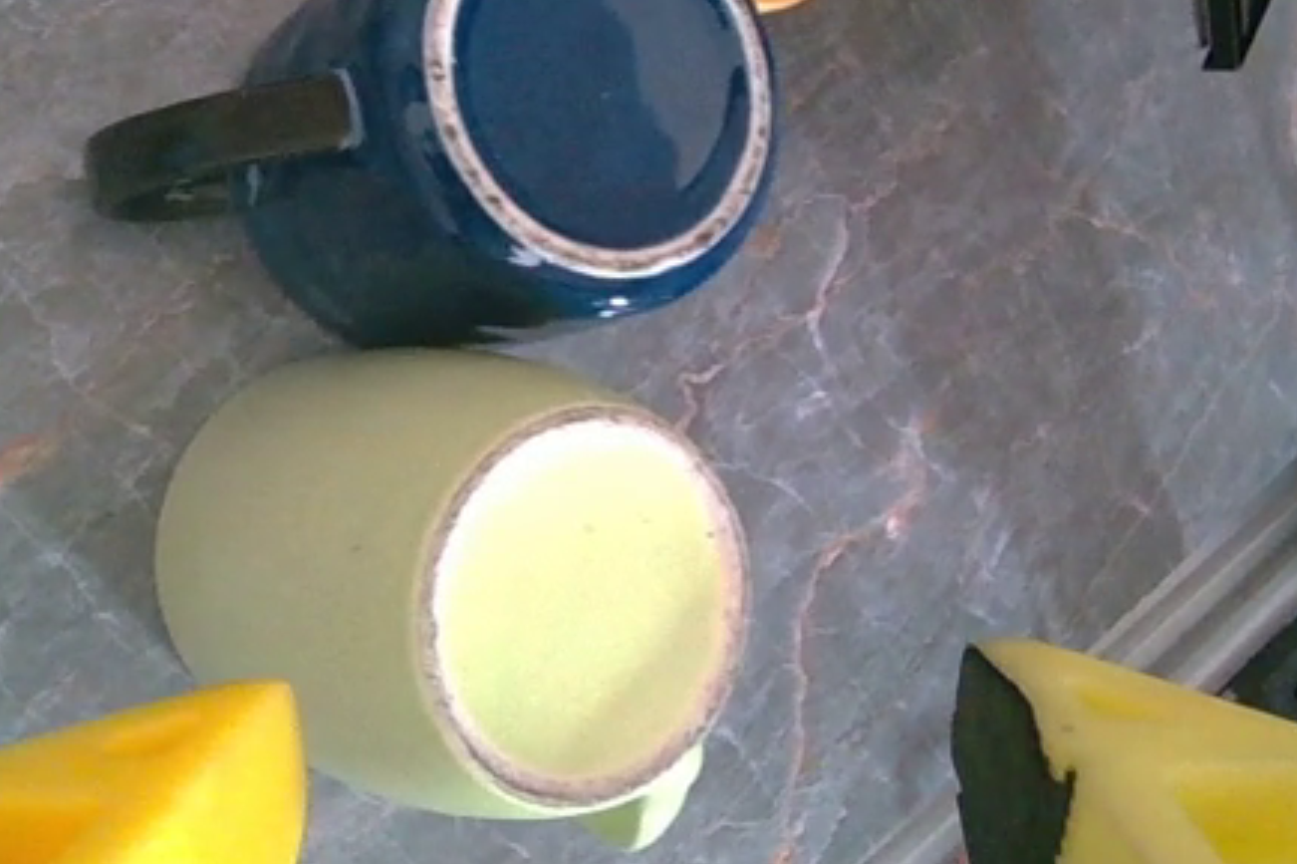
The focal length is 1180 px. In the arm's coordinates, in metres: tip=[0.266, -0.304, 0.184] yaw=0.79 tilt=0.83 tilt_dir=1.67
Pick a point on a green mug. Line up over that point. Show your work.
Green mug: pixel (312, 536)
Spot straight below the gripper: (207, 577)
Error right in the image ~ 0.008 m
Error up in the image ~ 0.008 m
Image right, in the arm's axes = (cos(yaw), sin(yaw)) = (cos(0.79), sin(0.79)) = (0.704, 0.710)
Image up, in the arm's axes = (-sin(yaw), cos(yaw)) = (-0.710, 0.704)
Move = error right * image right + error up * image up = 0.008 * (0.704, 0.710) + 0.008 * (-0.710, 0.704) = (0.000, 0.011) m
New position = tip + move = (0.266, -0.304) + (0.000, 0.011) = (0.266, -0.293) m
Length of the move = sqrt(0.000**2 + 0.011**2) = 0.011 m
Lined up before moving (within 0.02 m)? 0.011 < 0.02, so yes
